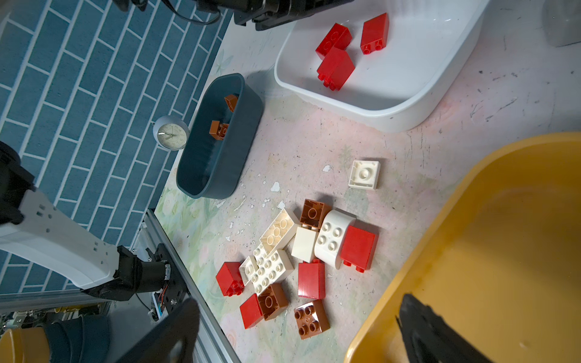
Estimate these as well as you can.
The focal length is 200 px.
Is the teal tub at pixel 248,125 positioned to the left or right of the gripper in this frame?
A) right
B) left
B) left
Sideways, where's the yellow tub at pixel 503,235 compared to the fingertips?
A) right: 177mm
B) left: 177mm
A) right: 177mm
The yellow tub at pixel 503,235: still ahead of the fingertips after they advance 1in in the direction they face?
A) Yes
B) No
A) Yes
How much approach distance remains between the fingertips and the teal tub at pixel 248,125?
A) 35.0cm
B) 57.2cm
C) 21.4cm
A) 35.0cm
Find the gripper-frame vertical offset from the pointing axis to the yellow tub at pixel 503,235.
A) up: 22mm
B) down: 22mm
B) down: 22mm
